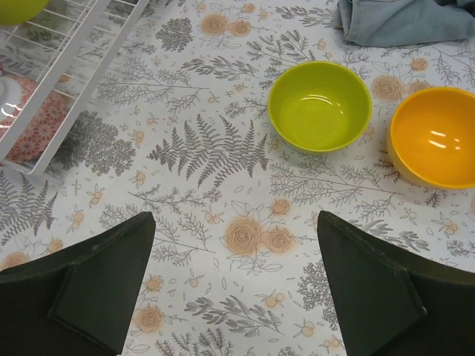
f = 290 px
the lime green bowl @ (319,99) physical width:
111 mm
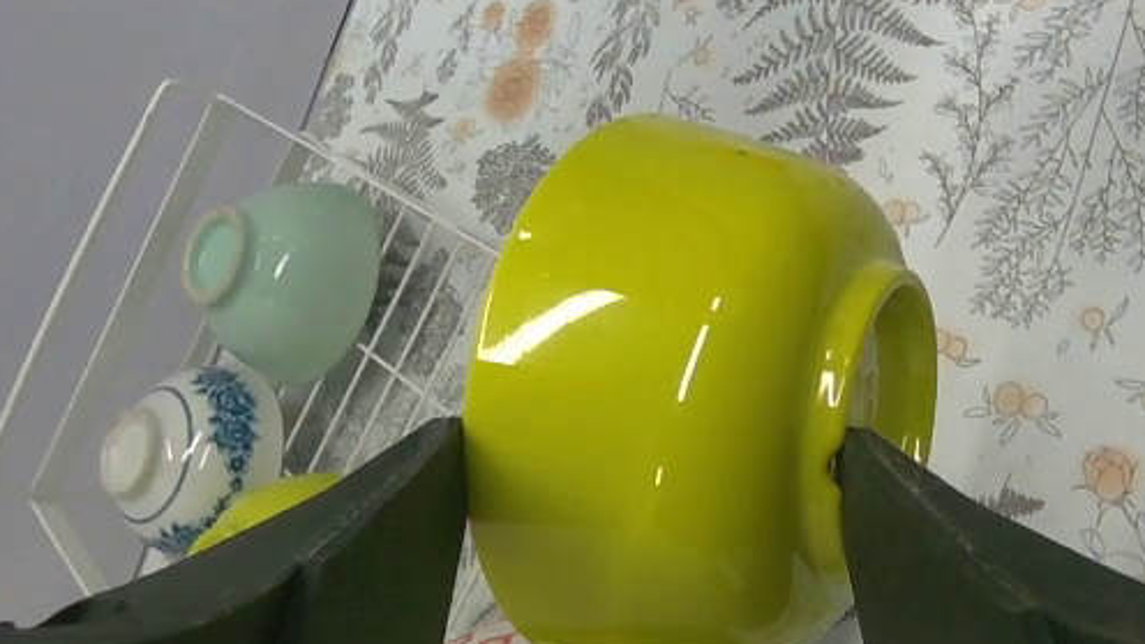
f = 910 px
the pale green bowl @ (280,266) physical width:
101 mm
